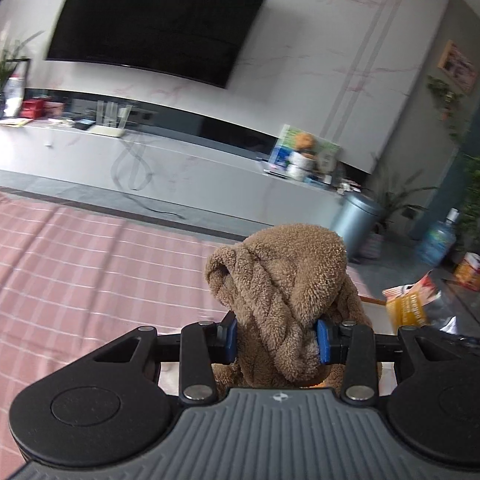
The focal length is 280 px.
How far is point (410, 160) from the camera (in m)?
1.95
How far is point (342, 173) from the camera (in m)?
1.83
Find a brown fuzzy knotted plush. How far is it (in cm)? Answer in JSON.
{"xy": [285, 276], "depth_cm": 13.1}
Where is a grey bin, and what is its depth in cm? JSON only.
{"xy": [357, 217], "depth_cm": 155.7}
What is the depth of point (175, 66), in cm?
116.4
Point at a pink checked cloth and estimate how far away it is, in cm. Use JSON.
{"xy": [70, 279], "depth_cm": 34.1}
